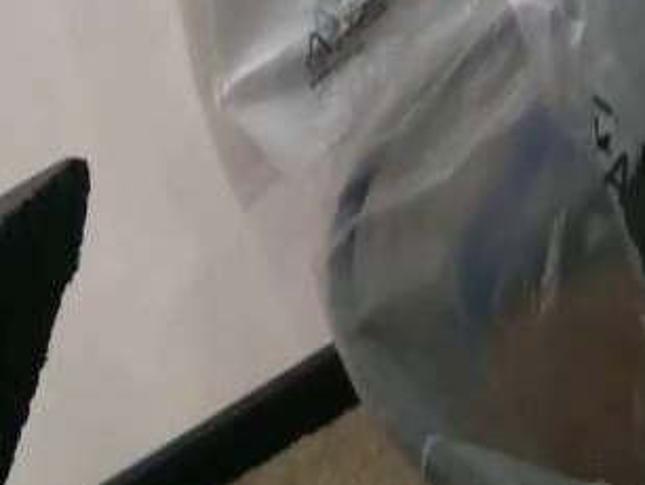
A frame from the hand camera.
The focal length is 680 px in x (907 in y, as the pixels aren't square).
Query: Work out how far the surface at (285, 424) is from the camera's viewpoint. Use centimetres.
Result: 55.6 cm
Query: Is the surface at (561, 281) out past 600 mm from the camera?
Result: nope
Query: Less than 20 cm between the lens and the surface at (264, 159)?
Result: nope
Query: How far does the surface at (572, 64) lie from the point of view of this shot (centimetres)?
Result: 27.2 cm
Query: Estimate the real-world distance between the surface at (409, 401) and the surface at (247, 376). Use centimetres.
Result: 35.0 cm
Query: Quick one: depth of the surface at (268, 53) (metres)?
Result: 0.390 m
